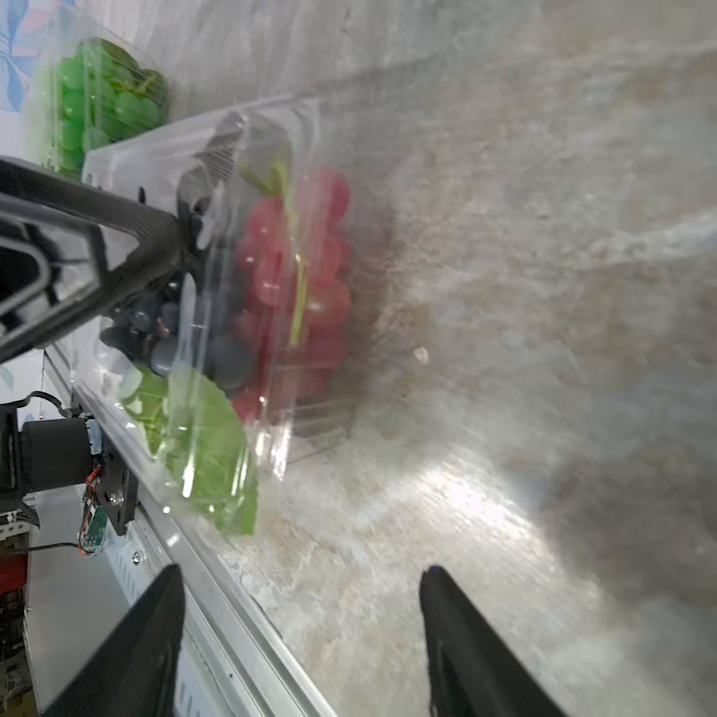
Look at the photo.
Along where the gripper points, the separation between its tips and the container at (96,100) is 29 cm.
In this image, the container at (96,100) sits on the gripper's left.
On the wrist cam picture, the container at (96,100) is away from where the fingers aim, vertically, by 11 cm up.
